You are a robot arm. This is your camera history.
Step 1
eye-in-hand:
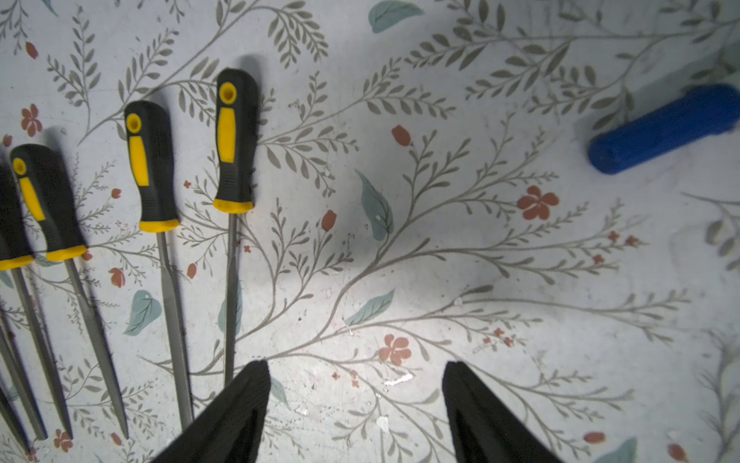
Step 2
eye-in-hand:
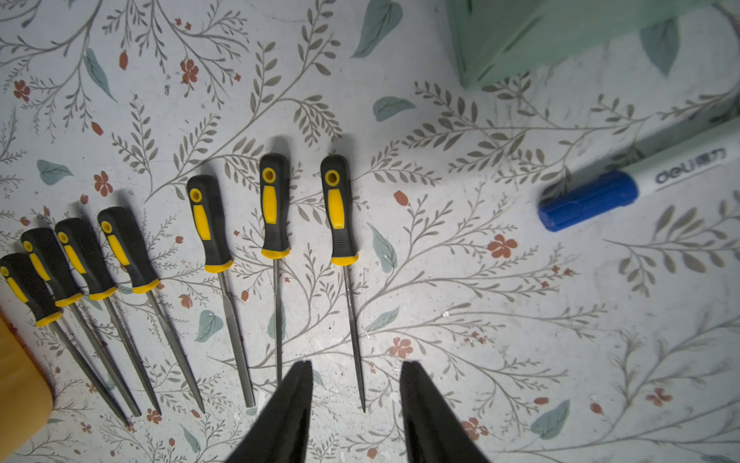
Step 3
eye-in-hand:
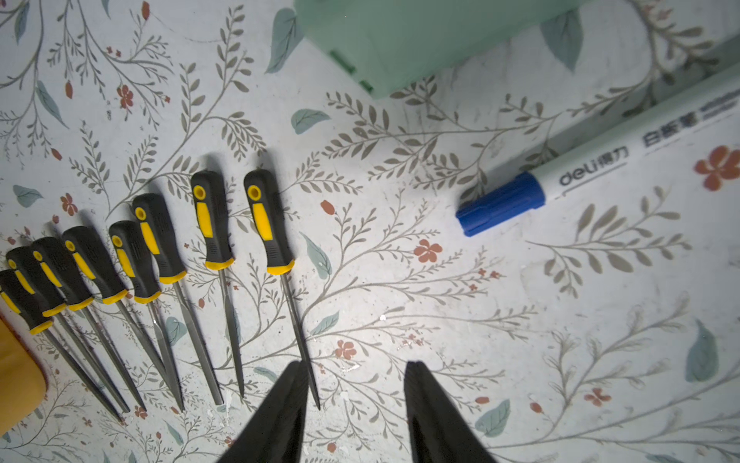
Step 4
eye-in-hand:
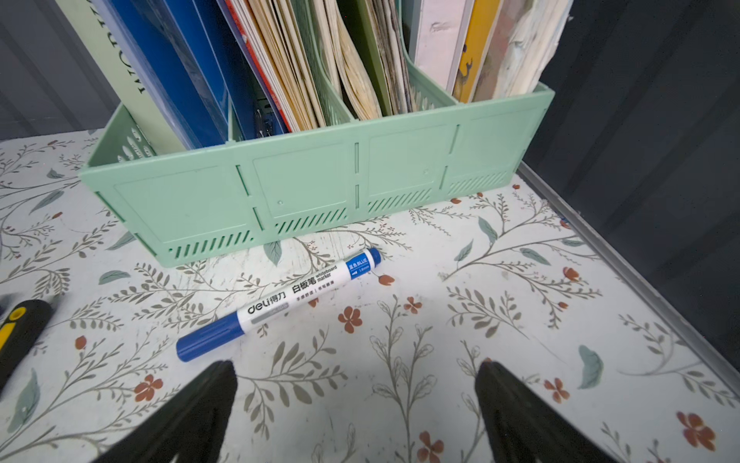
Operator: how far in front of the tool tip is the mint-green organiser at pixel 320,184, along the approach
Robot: Approximately 13.2 cm.
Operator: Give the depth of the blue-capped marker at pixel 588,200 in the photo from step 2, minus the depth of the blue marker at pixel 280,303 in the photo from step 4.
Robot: -5.0 cm.
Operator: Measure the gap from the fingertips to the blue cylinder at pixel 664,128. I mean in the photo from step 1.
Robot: Approximately 13.5 cm.
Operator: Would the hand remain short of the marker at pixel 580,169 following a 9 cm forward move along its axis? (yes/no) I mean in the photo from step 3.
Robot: No.
